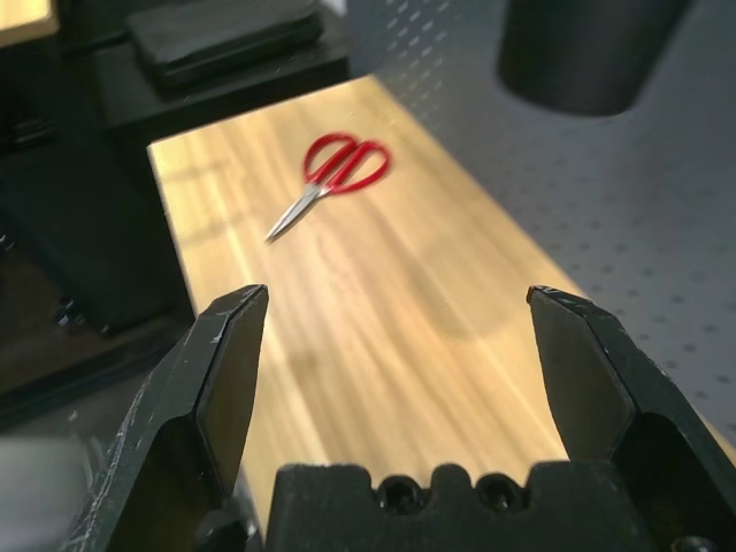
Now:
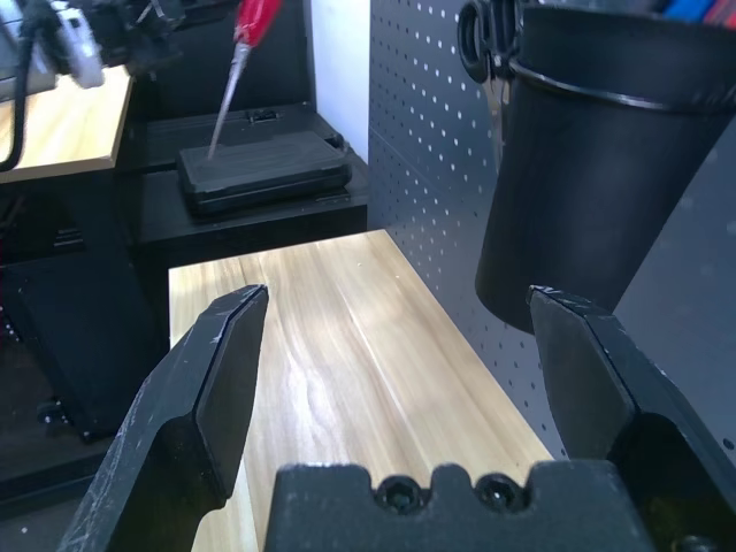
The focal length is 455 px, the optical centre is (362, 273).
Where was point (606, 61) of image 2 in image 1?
out of view
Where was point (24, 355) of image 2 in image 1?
[23, 266]
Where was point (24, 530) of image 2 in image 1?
[73, 416]
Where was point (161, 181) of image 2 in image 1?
[115, 57]
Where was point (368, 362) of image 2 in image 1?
[374, 210]
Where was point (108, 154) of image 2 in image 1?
[47, 15]
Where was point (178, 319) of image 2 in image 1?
[172, 193]
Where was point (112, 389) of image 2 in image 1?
[119, 284]
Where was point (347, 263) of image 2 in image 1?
[338, 115]
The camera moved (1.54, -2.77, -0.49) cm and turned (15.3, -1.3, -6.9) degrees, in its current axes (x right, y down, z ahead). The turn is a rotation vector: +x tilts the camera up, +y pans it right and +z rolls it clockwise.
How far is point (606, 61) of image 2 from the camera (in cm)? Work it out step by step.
In image 1: out of view, so can't triangulate
Depth by eye ≈ 13.4 cm
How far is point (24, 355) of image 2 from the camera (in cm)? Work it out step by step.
In image 1: (23, 266)
Lens distortion: small
Corrected for the turn = (23, 266) rotated by (-15.3, 1.3, 6.9) degrees = (28, 348)
Shift in y = 348 − 355 = -7 px, too small to triangulate
Depth by eye ≈ 122.5 cm
